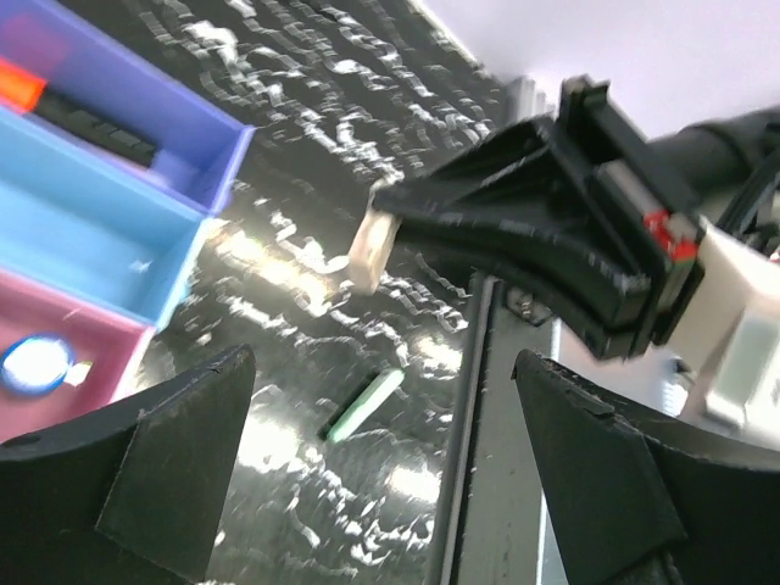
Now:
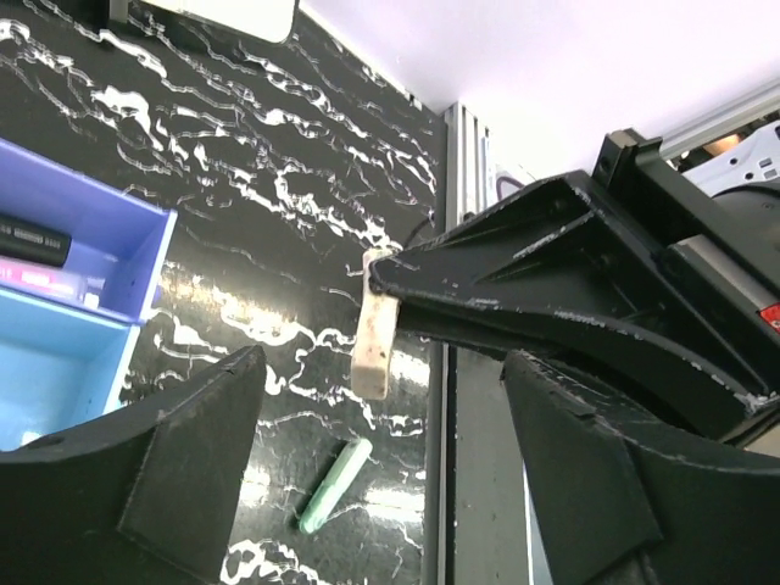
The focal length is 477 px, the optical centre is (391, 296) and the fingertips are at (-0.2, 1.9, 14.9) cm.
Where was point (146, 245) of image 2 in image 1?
[222, 157]
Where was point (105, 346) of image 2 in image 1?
[177, 240]
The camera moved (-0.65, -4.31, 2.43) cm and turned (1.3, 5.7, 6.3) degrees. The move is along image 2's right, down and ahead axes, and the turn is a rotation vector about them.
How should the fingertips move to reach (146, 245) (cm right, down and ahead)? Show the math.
Match in image 1: (222, 157)
Lens distortion: small
Without the rotation = (222, 157) rotated by (-1.3, -5.7, -6.3) degrees = (153, 186)
Disparity in y = 186 − 245 = -59 px
Pixels from centre = 186 − 296 = -110 px
Depth = (focal length × move down − pixels from centre × move ahead) ÷ disparity = (477 × (-4.31) − (-110) × 2.43) ÷ (-59) = (-2055.87 − (-267.3)) ÷ (-59) = -1788.57 ÷ (-59) = 30.3 cm
Right of the camera = (x − centre x) × depth ÷ focal length = (146 − 391) × 30.3 ÷ 477 = -15.6 cm
Down from the camera = (y − centre y) × depth ÷ focal length = (245 − 296) × 30.3 ÷ 477 = -3.2 cm
Offset = (right, down, depth) − fingertips = (-15.6, -3.2, 30.3) − (-0.2, 1.9, 14.9) = (-15.4, -5.1, 15.4) cm
Would closing now pinch that exact spot? no
